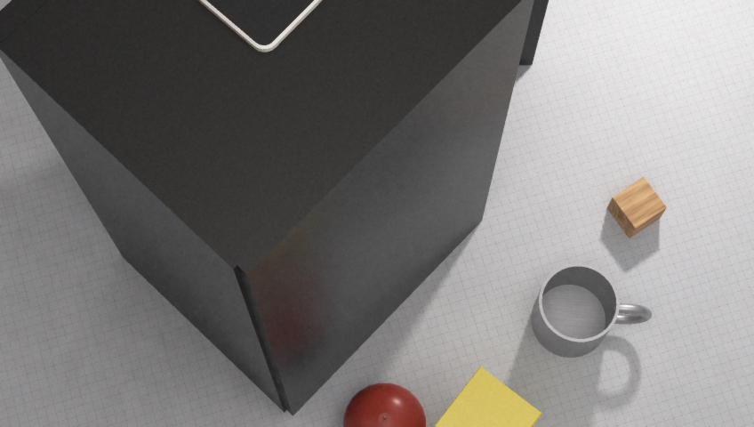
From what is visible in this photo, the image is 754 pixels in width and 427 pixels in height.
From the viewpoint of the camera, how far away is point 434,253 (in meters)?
1.49

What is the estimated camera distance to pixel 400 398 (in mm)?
1454

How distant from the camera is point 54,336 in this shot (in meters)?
1.54

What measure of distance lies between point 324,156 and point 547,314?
0.60 m

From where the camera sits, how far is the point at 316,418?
1517mm

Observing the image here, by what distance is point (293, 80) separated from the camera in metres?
1.01

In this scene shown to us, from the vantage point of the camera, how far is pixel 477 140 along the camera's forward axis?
1.25 meters

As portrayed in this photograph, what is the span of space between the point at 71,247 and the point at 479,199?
1.398 ft

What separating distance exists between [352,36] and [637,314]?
0.58m

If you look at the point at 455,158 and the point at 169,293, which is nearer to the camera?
the point at 455,158

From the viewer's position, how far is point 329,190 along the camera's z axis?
98.9 cm

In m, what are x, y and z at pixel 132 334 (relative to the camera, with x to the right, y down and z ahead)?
(-0.246, 0.122, 1.541)

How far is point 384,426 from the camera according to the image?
1441mm

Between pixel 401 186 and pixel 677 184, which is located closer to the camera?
pixel 401 186

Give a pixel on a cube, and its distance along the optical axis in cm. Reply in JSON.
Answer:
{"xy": [636, 207], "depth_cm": 153.9}

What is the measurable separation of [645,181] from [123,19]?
69.2 centimetres

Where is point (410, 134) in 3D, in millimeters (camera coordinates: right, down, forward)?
(23, -54, 1052)

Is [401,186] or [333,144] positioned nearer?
[333,144]
